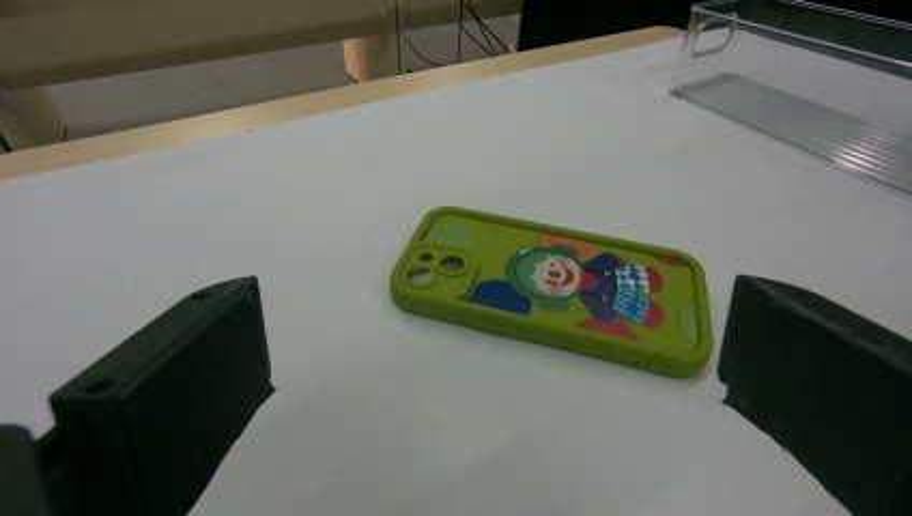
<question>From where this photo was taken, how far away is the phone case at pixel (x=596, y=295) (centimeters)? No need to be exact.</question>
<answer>23 cm</answer>
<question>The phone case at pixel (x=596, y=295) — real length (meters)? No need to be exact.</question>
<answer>0.15 m</answer>
